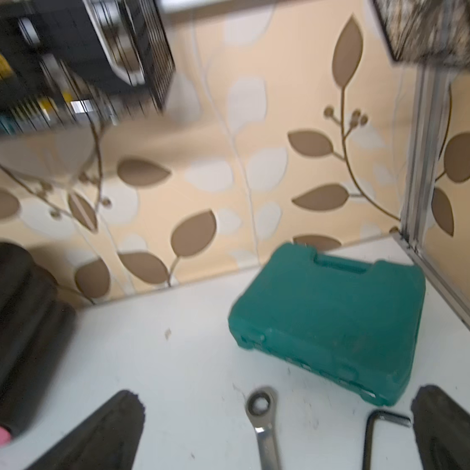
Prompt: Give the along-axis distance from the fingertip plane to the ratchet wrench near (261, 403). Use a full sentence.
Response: Moving straight along its axis, the tool tip reaches the level of the ratchet wrench near (261, 403) after 17.4 centimeters.

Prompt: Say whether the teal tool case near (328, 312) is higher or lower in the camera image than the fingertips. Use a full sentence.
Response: The teal tool case near (328, 312) is higher in the camera image.

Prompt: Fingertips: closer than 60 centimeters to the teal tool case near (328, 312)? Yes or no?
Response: Yes

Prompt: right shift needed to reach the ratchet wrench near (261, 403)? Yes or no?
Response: No

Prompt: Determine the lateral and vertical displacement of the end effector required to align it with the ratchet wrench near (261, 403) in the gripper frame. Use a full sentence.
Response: It's 1.3 centimeters left and 23.4 centimeters down in the gripper's frame.

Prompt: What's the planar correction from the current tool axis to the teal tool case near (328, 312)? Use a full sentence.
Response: It's 7.5 centimeters right and 15.1 centimeters down in the gripper's frame.

